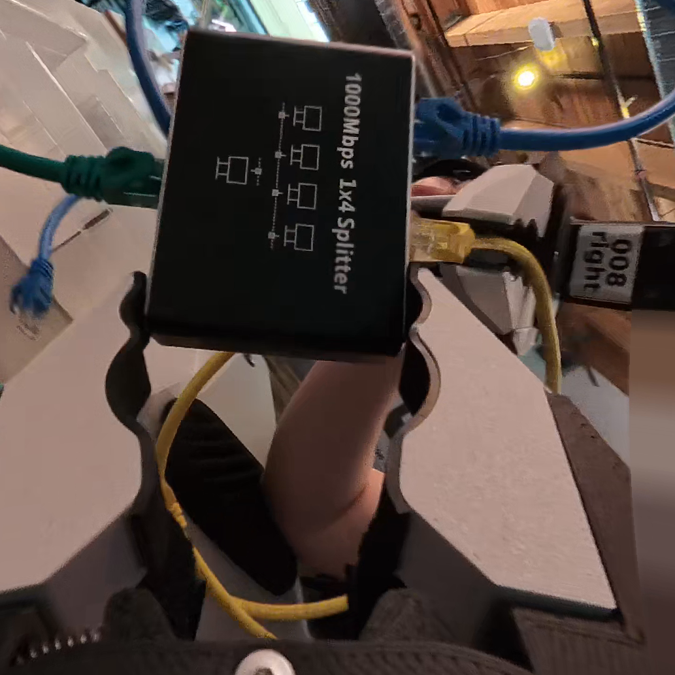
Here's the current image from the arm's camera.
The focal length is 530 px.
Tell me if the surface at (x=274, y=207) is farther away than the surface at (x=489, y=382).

yes

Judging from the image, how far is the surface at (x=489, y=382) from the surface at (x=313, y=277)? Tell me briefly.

Somewhere around 0.048 m.

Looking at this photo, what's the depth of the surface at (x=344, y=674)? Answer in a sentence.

The camera is 0.053 m from the surface at (x=344, y=674).

